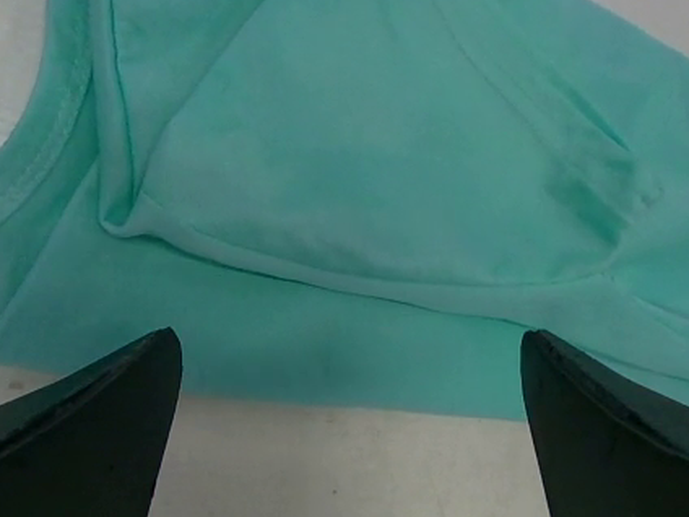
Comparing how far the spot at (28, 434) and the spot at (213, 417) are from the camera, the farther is the spot at (213, 417).
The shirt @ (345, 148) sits 23 cm from the camera.
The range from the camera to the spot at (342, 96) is 23 cm.
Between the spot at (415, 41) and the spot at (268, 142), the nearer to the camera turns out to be the spot at (268, 142).
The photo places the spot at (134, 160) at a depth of 19 cm.
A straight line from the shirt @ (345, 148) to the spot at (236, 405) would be 10 cm long.
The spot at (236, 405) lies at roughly 22 cm from the camera.
